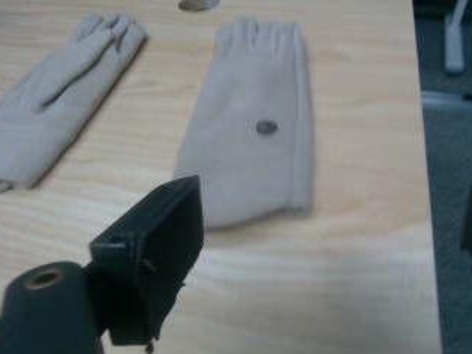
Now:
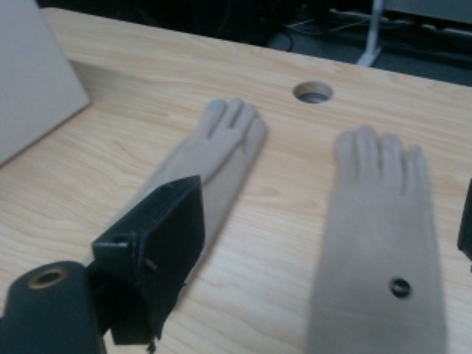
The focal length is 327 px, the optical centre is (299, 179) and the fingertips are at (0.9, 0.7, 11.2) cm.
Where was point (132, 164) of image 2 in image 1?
out of view
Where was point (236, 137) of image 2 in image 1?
[107, 36]
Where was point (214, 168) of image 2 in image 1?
[84, 66]
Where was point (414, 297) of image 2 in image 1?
[279, 132]
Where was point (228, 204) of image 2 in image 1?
[100, 96]
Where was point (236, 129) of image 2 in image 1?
[108, 31]
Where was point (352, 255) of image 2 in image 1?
[222, 113]
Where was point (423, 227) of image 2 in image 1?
[295, 81]
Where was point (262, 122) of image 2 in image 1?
[141, 28]
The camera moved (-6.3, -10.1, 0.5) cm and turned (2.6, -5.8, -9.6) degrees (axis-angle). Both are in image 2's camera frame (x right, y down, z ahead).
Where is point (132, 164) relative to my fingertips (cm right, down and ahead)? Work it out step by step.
Match in image 1: out of view, so can't triangulate
Depth by eye ≈ 31.8 cm
Right of the camera = (x - centre x) · depth / focal length = (132 - 299) · 31.8 / 327 = -16.2 cm
Down from the camera = (y - centre y) · depth / focal length = (164 - 179) · 31.8 / 327 = -1.5 cm
Offset = (right, down, depth) - fingertips = (-16.2, -1.5, 31.8) - (0.9, 0.7, 11.2) = (-17.1, -2.2, 20.6) cm
Between the fingers? no
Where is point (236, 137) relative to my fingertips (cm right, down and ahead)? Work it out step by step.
Match in image 1: (107, 36)
Lens distortion: small
With the camera's turn undone = (107, 36) rotated by (-2.6, 5.8, 9.6) degrees = (175, 34)
Disparity in y = 34 - 137 = -103 px
Pixels from centre = 34 - 179 = -145 px
Depth = (focal length · move down - pixels from centre · move ahead) / disparity = (327 · (-10.1) - (-145) · 0.5) / (-103) = (-3302.7 - (-72.5)) / (-103) = -3230.2 / (-103) = 31.4 cm
Right of the camera = (x - centre x) · depth / focal length = (236 - 299) · 31.4 / 327 = -6.0 cm
Down from the camera = (y - centre y) · depth / focal length = (137 - 179) · 31.4 / 327 = -4.0 cm
Offset = (right, down, depth) - fingertips = (-6.0, -4.0, 31.4) - (0.9, 0.7, 11.2) = (-6.9, -4.7, 20.2) cm
Between the fingers? no
